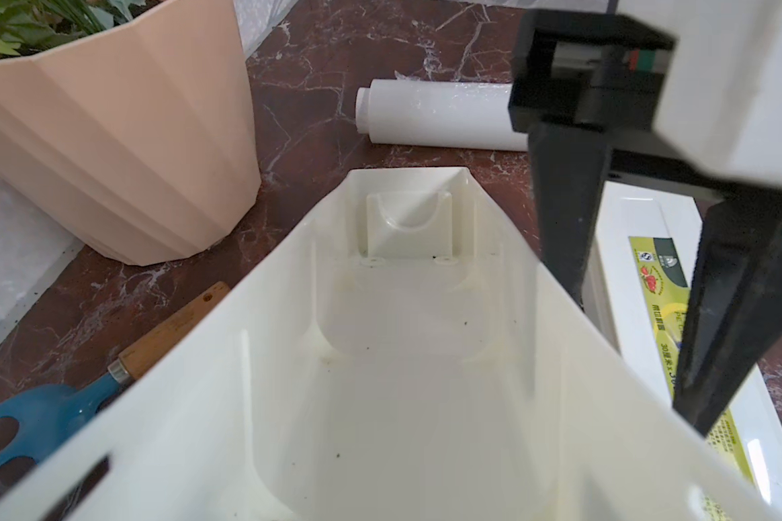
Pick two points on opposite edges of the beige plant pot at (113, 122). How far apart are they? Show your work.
Physical size: about 16.9 cm
Opposite edges: (16, 188), (236, 21)
Size in the image = sqrt((236 - 16)^2 + (188 - 21)^2) = 276 px
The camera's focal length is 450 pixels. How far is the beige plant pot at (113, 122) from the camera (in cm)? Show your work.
Depth = focal length * physical size / size in the image = 450 * 16.9 / 276 = 27.6 cm
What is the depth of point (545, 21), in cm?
12.2
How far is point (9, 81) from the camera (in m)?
0.217
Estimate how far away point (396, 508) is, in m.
0.123
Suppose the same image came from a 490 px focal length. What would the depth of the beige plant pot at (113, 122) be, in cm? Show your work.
Depth = focal length * physical size / size in the image = 490 * 16.9 / 276 = 30.0 cm
